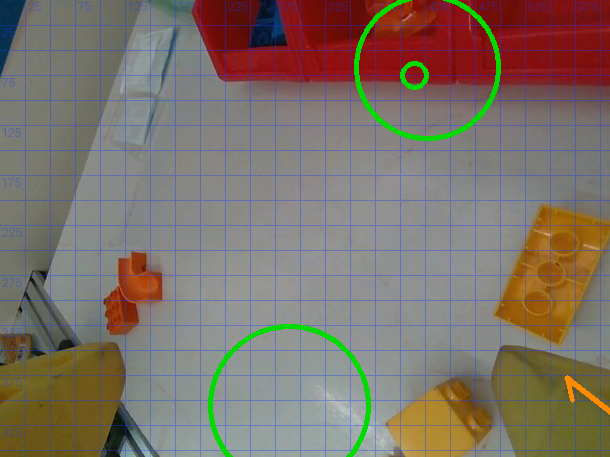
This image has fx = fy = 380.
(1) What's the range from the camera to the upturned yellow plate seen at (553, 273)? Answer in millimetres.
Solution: 185 millimeters.
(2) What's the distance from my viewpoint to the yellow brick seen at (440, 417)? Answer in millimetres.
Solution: 192 millimeters.
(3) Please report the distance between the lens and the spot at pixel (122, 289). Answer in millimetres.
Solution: 433 millimeters.
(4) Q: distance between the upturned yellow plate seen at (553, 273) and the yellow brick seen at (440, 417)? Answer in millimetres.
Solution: 93 millimeters.
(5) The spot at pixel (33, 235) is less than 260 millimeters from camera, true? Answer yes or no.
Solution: No.
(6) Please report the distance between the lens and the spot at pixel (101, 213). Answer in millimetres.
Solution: 545 millimeters.
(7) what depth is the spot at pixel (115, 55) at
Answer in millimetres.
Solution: 638 millimeters.
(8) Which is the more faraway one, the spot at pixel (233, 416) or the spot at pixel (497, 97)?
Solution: The spot at pixel (233, 416).
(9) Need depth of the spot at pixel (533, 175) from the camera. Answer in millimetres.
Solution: 216 millimeters.
